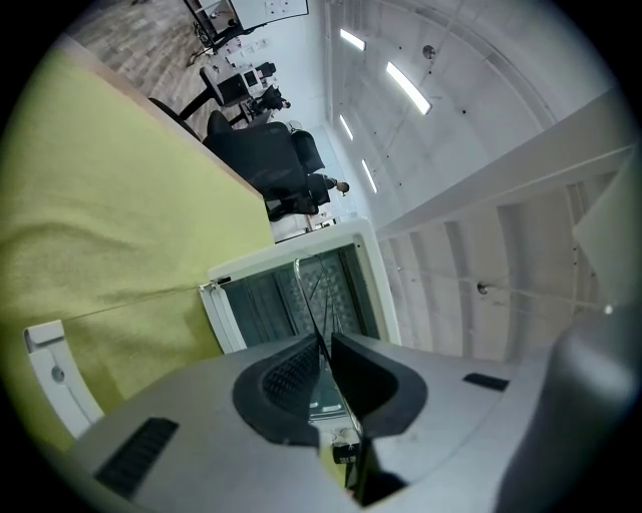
- whether the surface at (222, 178) is farther from the viewer than the surface at (362, 344)
Return a boolean.
= True
- depth of the surface at (431, 308)
I need it in feet. Digits only.
= 12.4
- Need depth of the surface at (436, 157) from the camera. I need it in feet. Digits only.
= 7.5
